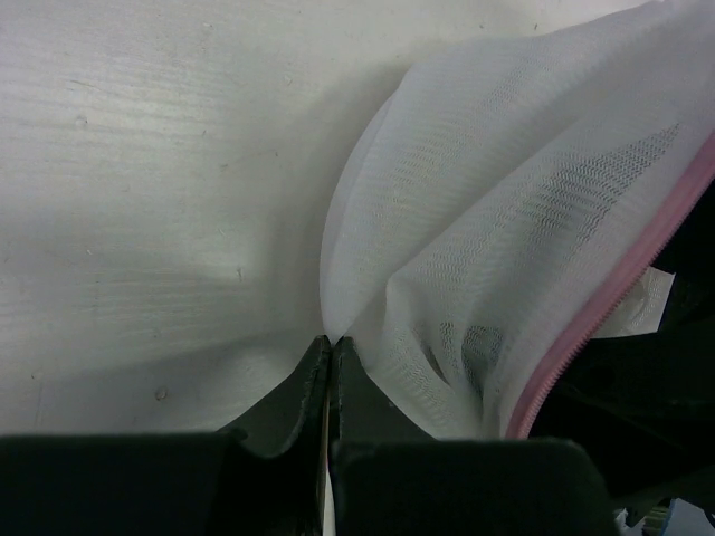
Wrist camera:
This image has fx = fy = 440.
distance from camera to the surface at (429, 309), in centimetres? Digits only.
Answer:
14.3
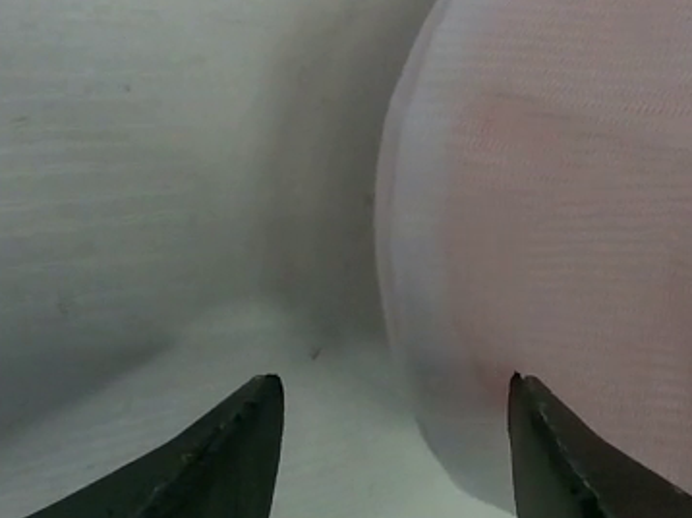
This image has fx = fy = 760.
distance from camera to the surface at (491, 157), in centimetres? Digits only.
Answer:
14.6
